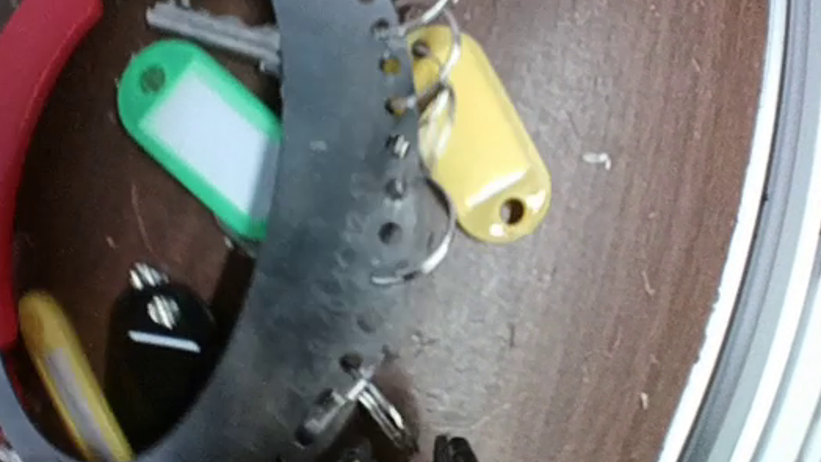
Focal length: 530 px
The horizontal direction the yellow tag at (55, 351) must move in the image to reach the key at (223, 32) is right.
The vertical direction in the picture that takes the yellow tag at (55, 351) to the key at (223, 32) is up.
